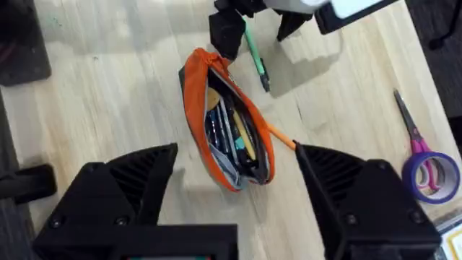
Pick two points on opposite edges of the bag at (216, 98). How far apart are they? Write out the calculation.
True span ≈ 21.8 cm
Endpoints: (196, 49), (250, 181)
Apparent span = sqrt((250 - 196)^2 + (181 - 49)^2) = 143 px
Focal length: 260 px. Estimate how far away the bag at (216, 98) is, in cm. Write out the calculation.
Distance from the camera = focal length * true span / apparent span = 260 * 21.8 / 143 = 39.6 cm
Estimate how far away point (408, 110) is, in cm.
52.8
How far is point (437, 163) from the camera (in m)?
0.513
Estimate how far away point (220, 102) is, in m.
0.415
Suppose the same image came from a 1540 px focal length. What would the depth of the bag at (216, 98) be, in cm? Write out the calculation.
Distance from the camera = focal length * true span / apparent span = 1540 * 21.8 / 143 = 234.8 cm
